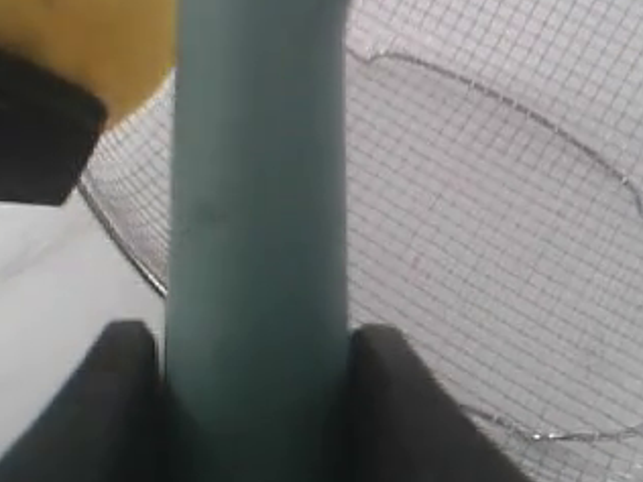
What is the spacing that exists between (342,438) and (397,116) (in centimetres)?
32.5

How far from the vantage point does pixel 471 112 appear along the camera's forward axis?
42.5 cm

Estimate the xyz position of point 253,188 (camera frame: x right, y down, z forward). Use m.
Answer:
(-0.007, -0.005, 0.101)

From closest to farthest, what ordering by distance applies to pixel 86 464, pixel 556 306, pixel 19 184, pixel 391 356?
pixel 86 464 → pixel 391 356 → pixel 19 184 → pixel 556 306

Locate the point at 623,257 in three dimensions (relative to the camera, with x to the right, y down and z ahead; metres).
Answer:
(0.117, 0.005, 0.404)

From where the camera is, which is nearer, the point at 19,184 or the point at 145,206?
the point at 19,184

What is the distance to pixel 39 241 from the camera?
392mm

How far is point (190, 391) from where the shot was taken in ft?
0.34

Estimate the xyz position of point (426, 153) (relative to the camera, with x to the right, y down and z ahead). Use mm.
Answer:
(43, -36, 417)

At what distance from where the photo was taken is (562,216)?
1.346 feet

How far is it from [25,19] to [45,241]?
0.883ft

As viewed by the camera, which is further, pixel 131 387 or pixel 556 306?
pixel 556 306

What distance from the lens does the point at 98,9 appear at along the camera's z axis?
0.455 feet

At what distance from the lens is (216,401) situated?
0.335ft

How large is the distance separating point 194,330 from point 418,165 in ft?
1.04

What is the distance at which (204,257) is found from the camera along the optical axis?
10.2 cm

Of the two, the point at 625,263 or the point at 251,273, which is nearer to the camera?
the point at 251,273

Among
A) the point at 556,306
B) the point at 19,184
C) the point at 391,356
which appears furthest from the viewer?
the point at 556,306

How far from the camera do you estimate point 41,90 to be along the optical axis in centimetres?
13.4

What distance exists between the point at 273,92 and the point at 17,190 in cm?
5.5

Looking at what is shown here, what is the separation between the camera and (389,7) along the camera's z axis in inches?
16.69

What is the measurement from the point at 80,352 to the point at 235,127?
292 mm
